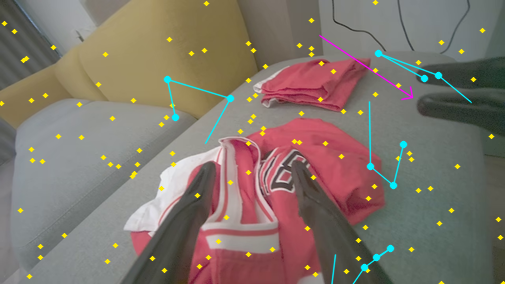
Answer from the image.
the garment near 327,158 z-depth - 20 cm
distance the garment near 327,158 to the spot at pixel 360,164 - 3 cm
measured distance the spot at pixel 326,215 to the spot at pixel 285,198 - 9 cm
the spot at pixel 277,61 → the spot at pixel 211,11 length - 29 cm
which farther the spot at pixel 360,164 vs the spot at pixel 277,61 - the spot at pixel 277,61
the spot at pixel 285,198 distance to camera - 16 cm
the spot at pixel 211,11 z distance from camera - 56 cm
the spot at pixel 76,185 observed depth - 47 cm
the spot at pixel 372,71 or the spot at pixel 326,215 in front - the spot at pixel 326,215
